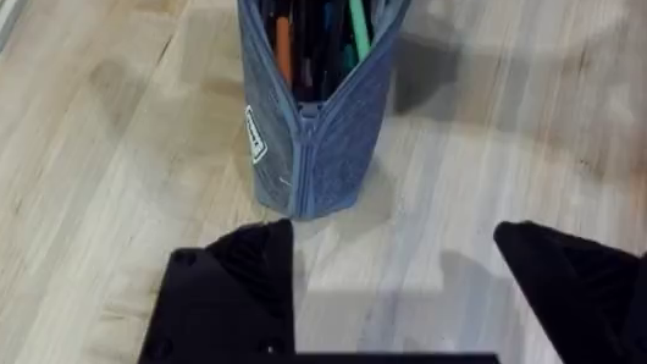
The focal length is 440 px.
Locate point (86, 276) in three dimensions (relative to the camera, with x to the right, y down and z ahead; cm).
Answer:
(-17.7, 7.0, 31.8)

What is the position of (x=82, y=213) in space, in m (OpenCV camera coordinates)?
(-0.188, 0.024, 0.334)

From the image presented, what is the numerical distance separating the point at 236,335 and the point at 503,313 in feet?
0.816

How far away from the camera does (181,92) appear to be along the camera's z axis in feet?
1.205

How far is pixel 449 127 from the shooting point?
1.165 ft

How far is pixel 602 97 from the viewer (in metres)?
0.362

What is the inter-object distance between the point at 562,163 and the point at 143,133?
1.068 feet

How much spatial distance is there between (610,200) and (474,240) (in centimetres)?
10.3

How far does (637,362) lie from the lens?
0.126 m

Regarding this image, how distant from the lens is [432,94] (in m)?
0.365

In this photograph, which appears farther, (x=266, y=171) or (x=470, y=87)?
(x=470, y=87)

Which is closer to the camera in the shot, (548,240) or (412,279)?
(548,240)

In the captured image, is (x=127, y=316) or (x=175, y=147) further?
(x=175, y=147)

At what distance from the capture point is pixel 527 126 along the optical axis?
1.164ft

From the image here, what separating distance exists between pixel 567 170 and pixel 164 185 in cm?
30.5

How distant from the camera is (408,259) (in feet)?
1.055

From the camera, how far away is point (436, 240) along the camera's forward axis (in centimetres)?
32.6

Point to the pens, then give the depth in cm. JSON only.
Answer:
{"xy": [299, 29], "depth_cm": 34.0}
